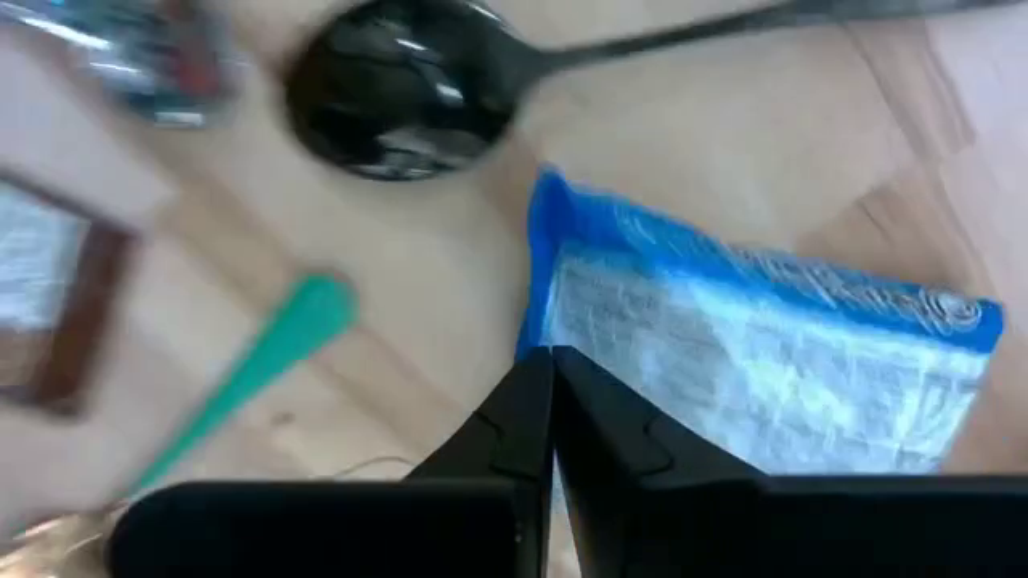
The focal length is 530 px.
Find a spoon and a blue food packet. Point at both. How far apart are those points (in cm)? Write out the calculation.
Spoon: pixel (412, 77), depth ≈ 12.7 cm
Blue food packet: pixel (811, 360), depth ≈ 12.8 cm
Difference in the image plane ≈ 12.0 cm
Depth difference = 12.8 − 12.7 = 0.1 cm
Straight-line distance = √(difference in the image plane² + depth difference²) = √(12.0² + 0.1²) = 12.0 cm
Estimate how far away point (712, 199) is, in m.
0.15
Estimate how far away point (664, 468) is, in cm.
6.2
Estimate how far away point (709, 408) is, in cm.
13.0
